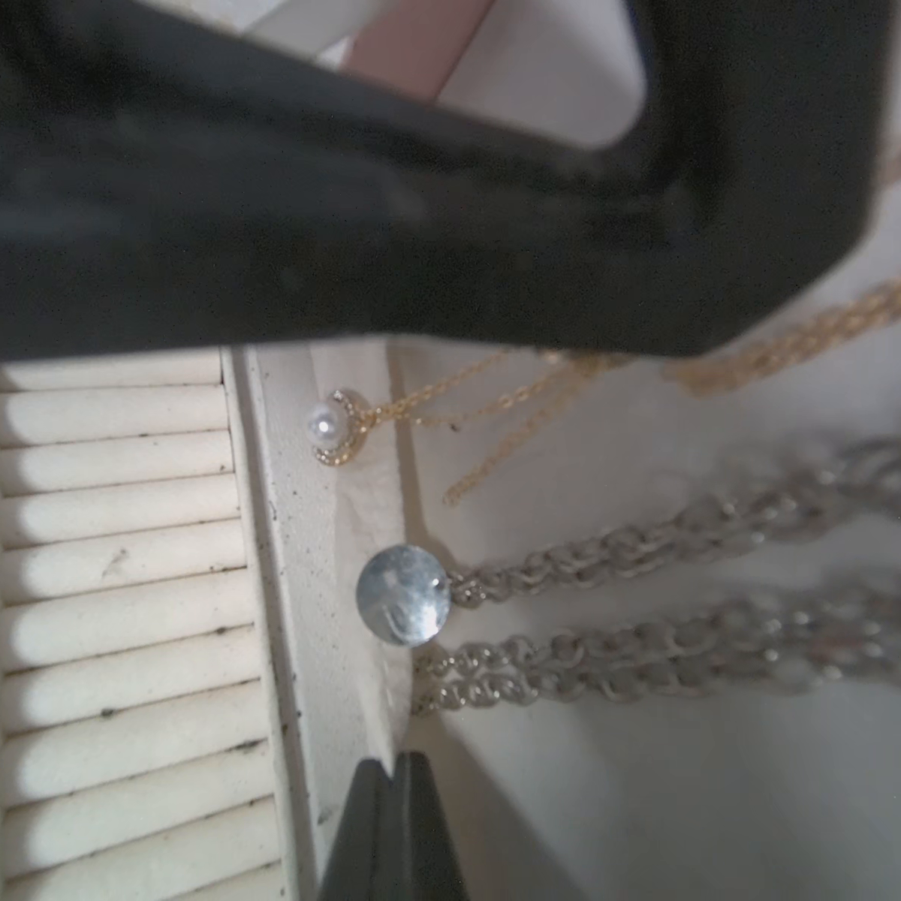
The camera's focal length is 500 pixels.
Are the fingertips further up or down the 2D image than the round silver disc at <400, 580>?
down

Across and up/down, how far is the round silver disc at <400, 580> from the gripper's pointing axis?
right: 0.3 centimeters, up: 3.0 centimeters

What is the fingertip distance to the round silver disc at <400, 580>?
3.3 centimeters

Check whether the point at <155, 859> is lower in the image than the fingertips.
yes

